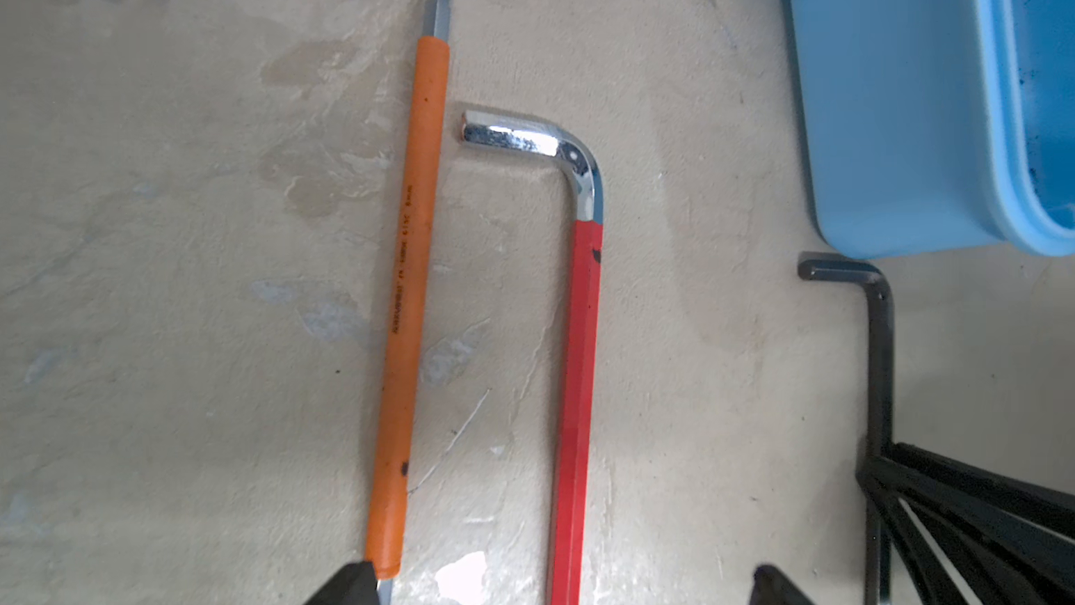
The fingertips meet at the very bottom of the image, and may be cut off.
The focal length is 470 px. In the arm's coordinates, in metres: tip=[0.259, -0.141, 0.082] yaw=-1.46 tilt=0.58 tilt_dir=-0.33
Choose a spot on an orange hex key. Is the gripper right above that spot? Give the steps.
Orange hex key: pixel (409, 299)
Where the gripper would land: (499, 495)
Offset right in the picture ≈ -0.030 m
Offset up in the picture ≈ 0.062 m
Picture right, in the arm's axes = (cos(yaw), sin(yaw)) = (cos(-1.46), sin(-1.46)) = (0.111, -0.994)
Picture up, in the arm's axes = (-sin(yaw), cos(yaw)) = (0.994, 0.111)
Move = offset right · picture right + offset up · picture up = -0.030 · (0.111, -0.994) + 0.062 · (0.994, 0.111) = (0.058, 0.037) m
Goal = tip + move = (0.259, -0.141) + (0.058, 0.037) = (0.317, -0.104) m
Distance to move = √(0.058² + 0.037²) = 0.069 m
Lined up (within 0.02 m)? 0.069 ≥ 0.02, so no
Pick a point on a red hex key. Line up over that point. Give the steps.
Red hex key: pixel (579, 386)
Where the gripper would land: (499, 495)
Offset right in the picture ≈ 0.025 m
Offset up in the picture ≈ 0.035 m
Picture right, in the arm's axes = (cos(yaw), sin(yaw)) = (cos(-1.46), sin(-1.46)) = (0.111, -0.994)
Picture up, in the arm's axes = (-sin(yaw), cos(yaw)) = (0.994, 0.111)
Move = offset right · picture right + offset up · picture up = 0.025 · (0.111, -0.994) + 0.035 · (0.994, 0.111) = (0.038, -0.021) m
Goal = tip + move = (0.259, -0.141) + (0.038, -0.021) = (0.297, -0.162) m
Distance to move = √(0.038² + (-0.021)²) = 0.043 m
Lined up already (within 0.02 m)? 0.043 ≥ 0.02, so no
